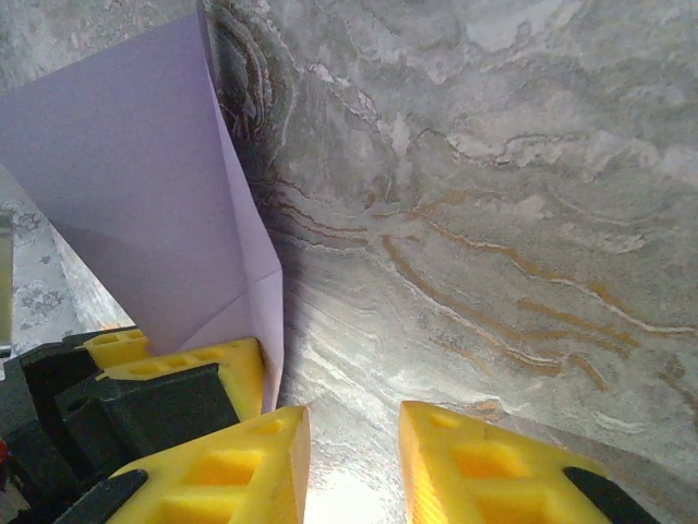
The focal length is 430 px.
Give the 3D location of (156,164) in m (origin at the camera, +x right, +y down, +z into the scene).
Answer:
(-0.068, -0.034, 0.148)

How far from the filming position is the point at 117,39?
222 mm

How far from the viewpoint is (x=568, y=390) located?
0.088 meters

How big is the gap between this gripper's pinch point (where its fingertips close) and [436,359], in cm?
3.1

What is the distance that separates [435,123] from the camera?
9.5 cm

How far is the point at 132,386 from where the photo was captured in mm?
132

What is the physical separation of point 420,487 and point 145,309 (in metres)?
0.130

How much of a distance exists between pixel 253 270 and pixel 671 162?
0.137 metres

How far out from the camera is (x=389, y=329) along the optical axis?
0.124 metres

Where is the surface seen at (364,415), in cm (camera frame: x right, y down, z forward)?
(0.5, 5.2, 14.4)

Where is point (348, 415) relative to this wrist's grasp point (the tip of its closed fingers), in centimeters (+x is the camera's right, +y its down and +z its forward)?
(-0.2, 1.9, 5.8)

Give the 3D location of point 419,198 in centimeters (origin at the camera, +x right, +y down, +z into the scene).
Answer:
(1.7, -1.6, 10.4)

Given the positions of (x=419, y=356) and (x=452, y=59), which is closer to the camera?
(x=452, y=59)

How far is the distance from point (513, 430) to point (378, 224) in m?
0.061

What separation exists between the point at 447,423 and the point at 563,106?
0.061m

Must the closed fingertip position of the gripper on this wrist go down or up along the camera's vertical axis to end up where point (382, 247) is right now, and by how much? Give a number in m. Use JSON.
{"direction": "up", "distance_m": 0.040}

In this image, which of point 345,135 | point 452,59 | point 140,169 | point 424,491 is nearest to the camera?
point 424,491

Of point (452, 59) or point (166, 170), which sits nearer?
point (452, 59)

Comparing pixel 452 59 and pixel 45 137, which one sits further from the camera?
pixel 45 137

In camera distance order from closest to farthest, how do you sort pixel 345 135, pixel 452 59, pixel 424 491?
1. pixel 424 491
2. pixel 452 59
3. pixel 345 135

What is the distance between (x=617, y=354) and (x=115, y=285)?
15.7 cm

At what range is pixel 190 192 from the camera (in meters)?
0.156

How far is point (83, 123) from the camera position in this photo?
137mm

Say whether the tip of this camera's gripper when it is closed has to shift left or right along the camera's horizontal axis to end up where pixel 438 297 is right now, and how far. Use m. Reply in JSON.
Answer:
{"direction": "right", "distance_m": 0.021}

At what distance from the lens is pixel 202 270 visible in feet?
0.542

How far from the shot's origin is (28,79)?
0.428 metres

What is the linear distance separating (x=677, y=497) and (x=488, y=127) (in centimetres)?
7.8
